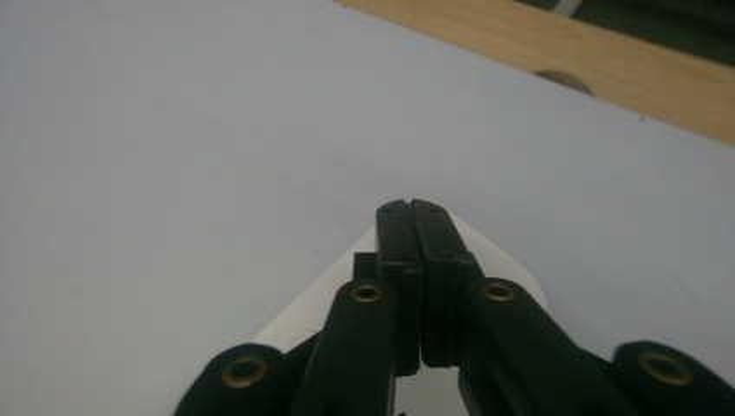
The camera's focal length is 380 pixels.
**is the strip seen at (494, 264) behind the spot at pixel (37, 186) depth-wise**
no

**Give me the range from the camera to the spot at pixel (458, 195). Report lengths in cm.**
approx. 18.6 cm

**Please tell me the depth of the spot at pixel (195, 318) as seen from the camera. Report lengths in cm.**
approx. 15.7 cm

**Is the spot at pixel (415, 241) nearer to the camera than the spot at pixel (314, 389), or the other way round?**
the spot at pixel (314, 389)

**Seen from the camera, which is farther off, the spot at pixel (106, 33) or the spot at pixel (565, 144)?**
the spot at pixel (106, 33)

